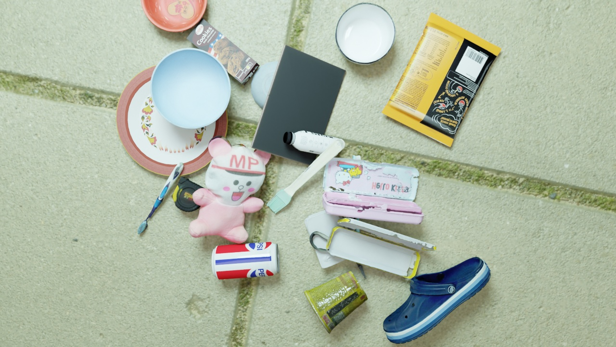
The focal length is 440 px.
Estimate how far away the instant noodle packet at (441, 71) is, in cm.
89.5
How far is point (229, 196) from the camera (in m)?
0.853
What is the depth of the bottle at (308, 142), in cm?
88.7
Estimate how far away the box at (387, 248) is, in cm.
88.9
